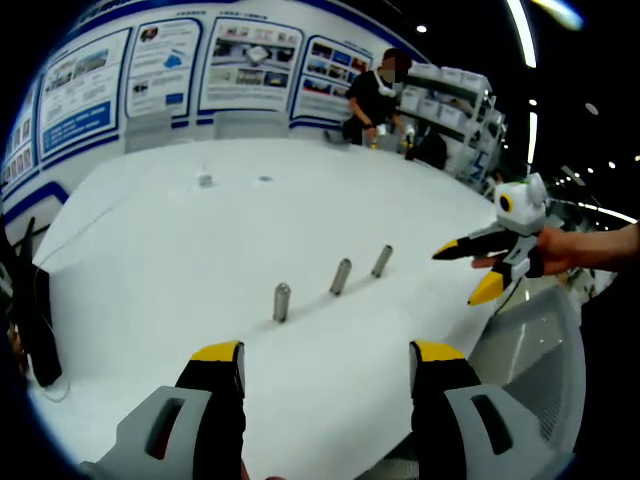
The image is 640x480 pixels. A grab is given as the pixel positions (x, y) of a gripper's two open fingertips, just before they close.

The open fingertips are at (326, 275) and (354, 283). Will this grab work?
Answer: Yes

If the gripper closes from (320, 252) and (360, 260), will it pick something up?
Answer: No

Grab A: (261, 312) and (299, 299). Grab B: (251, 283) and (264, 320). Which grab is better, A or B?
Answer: A

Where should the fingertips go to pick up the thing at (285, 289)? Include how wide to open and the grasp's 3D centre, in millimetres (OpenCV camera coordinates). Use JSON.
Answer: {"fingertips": [[270, 310], [291, 301]], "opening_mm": 27, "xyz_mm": [-45, 65, 218]}

